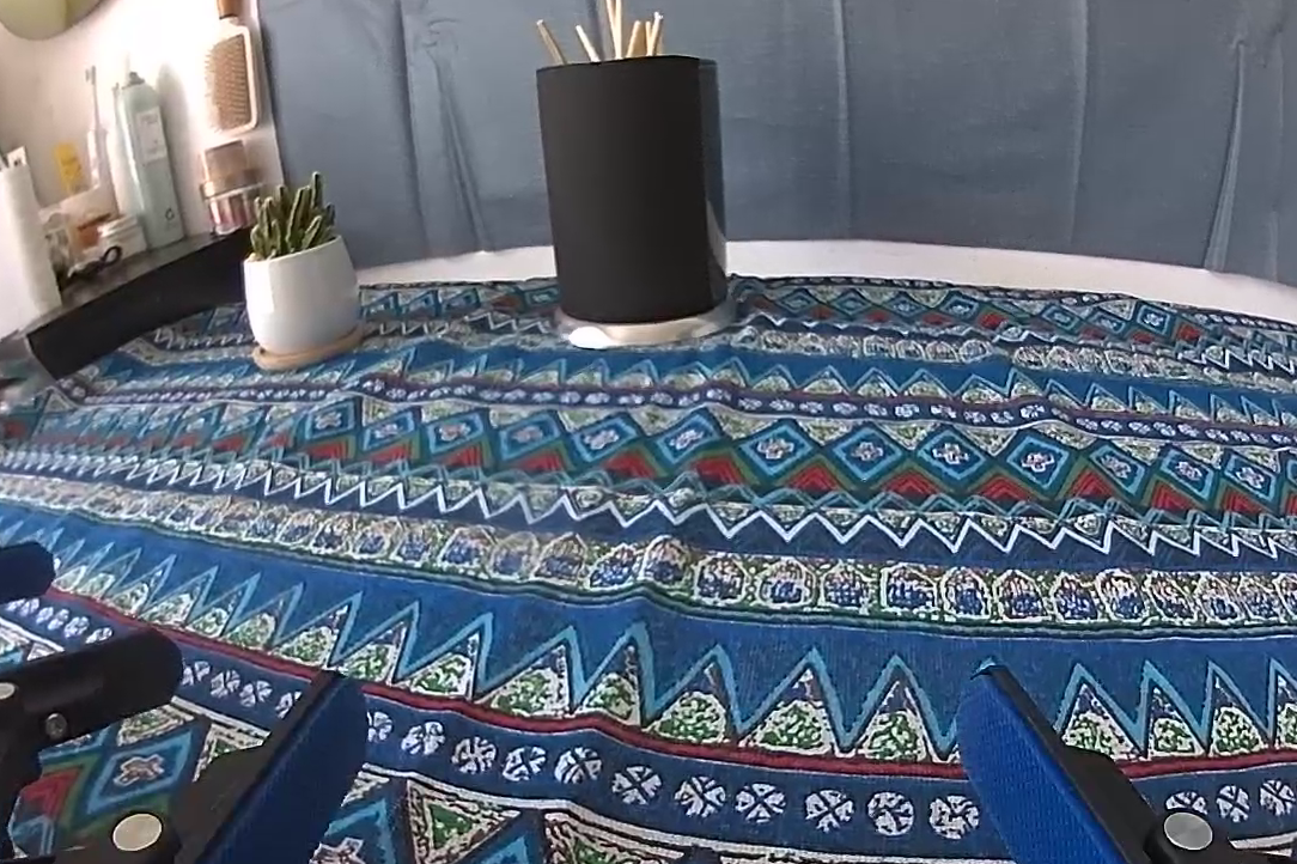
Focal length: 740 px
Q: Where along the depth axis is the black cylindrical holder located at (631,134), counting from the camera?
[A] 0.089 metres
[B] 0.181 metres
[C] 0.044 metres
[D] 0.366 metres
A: D
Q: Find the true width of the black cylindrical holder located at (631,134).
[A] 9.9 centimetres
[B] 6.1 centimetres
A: A
